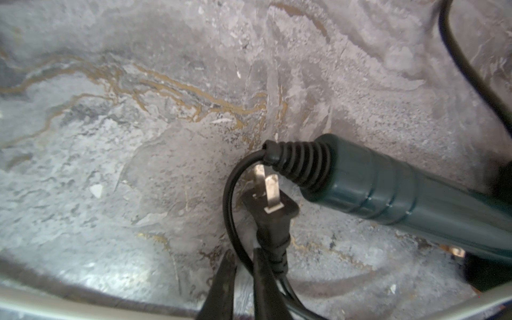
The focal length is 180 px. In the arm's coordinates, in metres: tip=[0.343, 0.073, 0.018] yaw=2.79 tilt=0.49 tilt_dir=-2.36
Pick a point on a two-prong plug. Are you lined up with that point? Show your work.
Two-prong plug: pixel (273, 210)
Spot straight below the gripper: (245, 255)
Gap right in the image ≈ 0.012 m
Gap up in the image ≈ 0.026 m
Image right, in the arm's axes = (cos(yaw), sin(yaw)) = (cos(2.79), sin(2.79)) = (-0.939, 0.344)
Image up, in the arm's axes = (-sin(yaw), cos(yaw)) = (-0.344, -0.939)
Move = gap right * image right + gap up * image up = 0.012 * (-0.939, 0.344) + 0.026 * (-0.344, -0.939) = (-0.020, -0.020) m
New position = tip + move = (0.343, 0.073) + (-0.020, -0.020) = (0.323, 0.053) m
Length of the move = sqrt((-0.020)^2 + (-0.020)^2) = 0.028 m
Lined up (within 0.02 m)? 0.028 >= 0.02, so no
